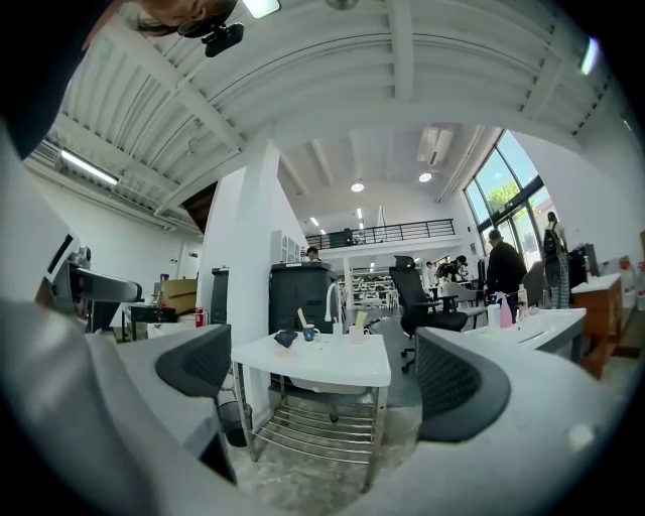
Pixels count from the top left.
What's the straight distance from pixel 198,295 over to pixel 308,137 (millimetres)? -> Looks like 2073 millimetres.
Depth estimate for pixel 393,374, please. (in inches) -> Approximately 43.3 inches.
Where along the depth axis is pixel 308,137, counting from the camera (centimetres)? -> I'd say 137.6 centimetres.
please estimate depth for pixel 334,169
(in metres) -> Approximately 5.663 metres.
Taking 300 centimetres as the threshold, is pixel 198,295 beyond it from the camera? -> no
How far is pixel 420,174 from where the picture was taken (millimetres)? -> Somewhere near 5101 millimetres.
